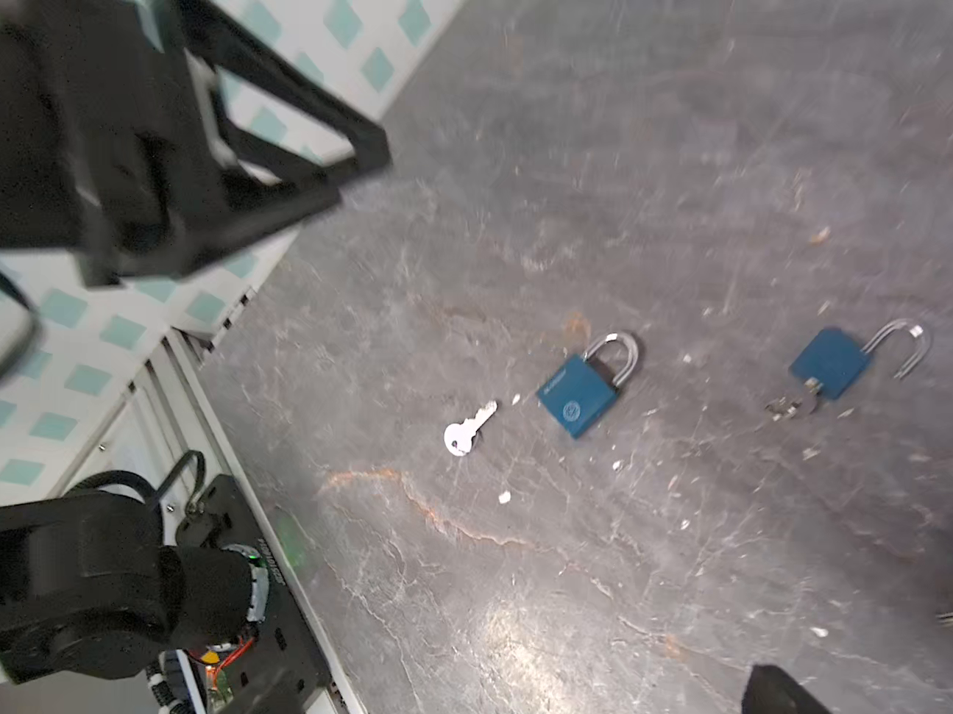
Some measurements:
If the image were mistakenly rotated a full 360 degrees, which side of centre would the small blue padlock at (x=831, y=365) land on, right or left?
Answer: right
Which side of the small blue padlock at (x=831, y=365), left or right in the camera view, faces away from the loose silver key at (x=470, y=428)?
Answer: right
